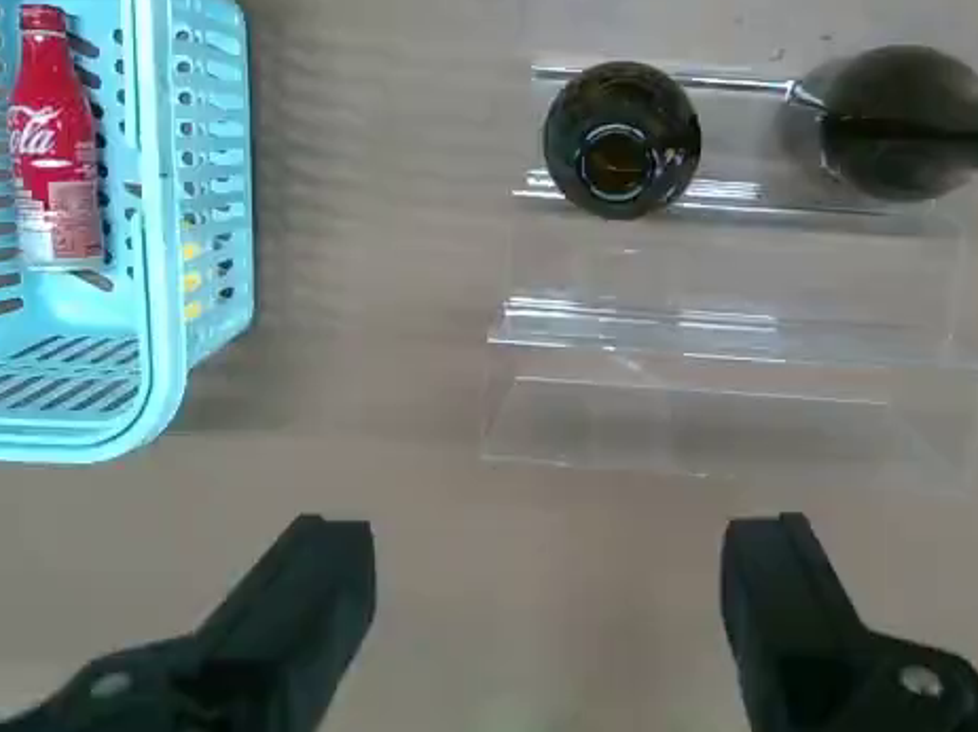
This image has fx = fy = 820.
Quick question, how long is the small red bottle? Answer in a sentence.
That's around 18.2cm.
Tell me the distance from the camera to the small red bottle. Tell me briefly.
Approximately 56.1cm.
